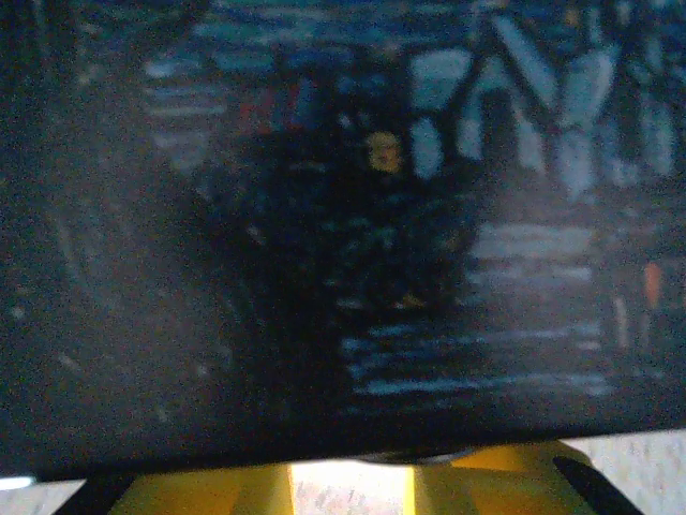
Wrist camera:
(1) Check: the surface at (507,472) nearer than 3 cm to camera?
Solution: No
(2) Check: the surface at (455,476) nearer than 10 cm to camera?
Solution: Yes
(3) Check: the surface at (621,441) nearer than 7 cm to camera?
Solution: No
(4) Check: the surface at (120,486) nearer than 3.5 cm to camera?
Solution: No
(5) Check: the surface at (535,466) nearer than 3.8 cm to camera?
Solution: No
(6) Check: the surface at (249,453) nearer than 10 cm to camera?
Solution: Yes
